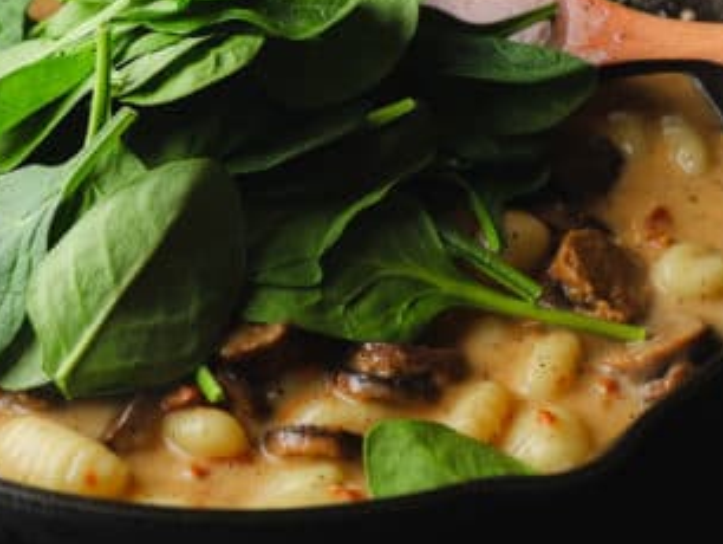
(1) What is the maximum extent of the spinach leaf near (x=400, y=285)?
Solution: Somewhere around 100 millimeters.
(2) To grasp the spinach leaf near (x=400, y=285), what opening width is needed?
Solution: Roughly 37 millimeters.
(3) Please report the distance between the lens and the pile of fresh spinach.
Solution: The camera is 642 millimeters from the pile of fresh spinach.
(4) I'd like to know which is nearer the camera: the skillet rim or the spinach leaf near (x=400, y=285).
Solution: Looks like the skillet rim.
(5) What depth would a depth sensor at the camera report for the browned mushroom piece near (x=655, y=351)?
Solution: Close to 682 millimeters.
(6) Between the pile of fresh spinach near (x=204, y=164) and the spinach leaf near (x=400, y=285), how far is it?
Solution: Looks like 67 millimeters.
